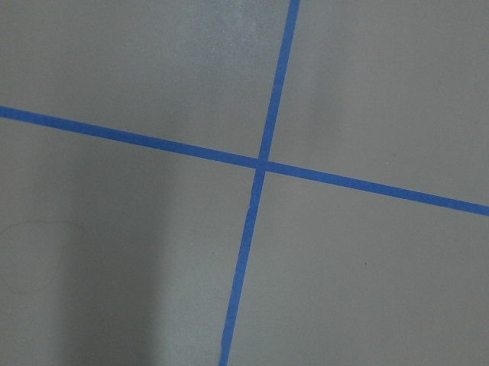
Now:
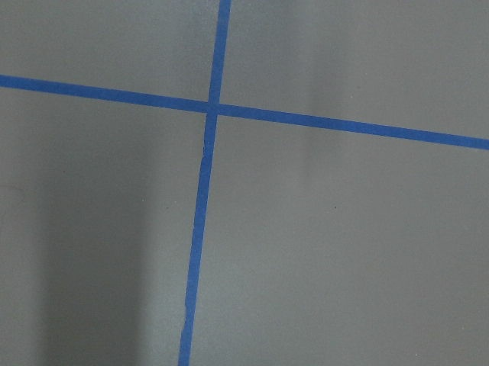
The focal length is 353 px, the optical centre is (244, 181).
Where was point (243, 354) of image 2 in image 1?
out of view
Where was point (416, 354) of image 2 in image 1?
out of view
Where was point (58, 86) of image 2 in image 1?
[125, 135]
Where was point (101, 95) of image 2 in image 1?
[162, 146]
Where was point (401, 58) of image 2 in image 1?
[433, 131]
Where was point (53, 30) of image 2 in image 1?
[125, 85]
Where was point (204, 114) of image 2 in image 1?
[253, 170]
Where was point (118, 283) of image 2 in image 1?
[161, 320]
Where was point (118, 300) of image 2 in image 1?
[159, 336]
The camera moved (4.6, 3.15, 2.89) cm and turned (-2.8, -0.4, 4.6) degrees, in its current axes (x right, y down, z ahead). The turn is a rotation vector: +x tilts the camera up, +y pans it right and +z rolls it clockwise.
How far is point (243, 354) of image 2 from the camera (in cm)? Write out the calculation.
Same point in image 1: out of view, so can't triangulate
Estimated depth ≈ 33.0 cm
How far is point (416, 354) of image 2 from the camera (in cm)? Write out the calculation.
Same point in image 1: out of view, so can't triangulate
Estimated depth ≈ 35.0 cm
